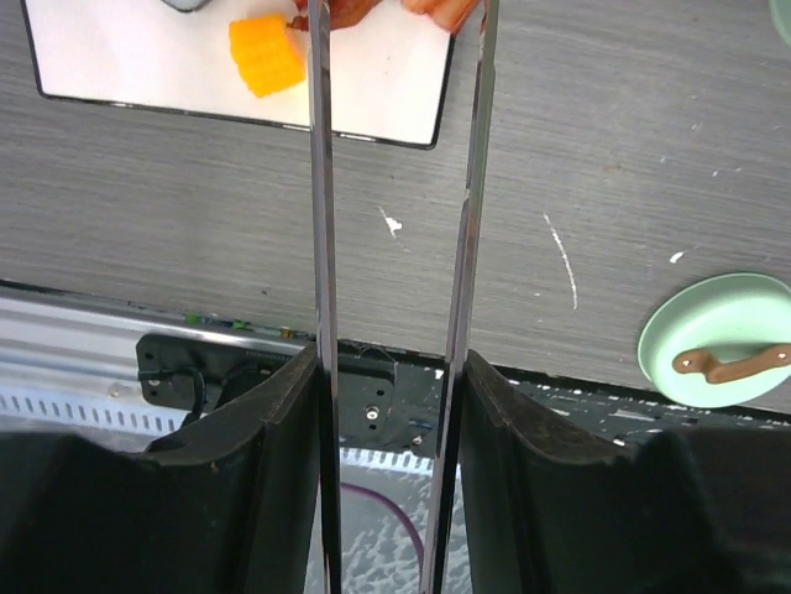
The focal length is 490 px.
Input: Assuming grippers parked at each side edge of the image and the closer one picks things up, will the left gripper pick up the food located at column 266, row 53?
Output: Yes
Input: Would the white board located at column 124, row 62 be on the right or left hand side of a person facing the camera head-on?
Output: Right
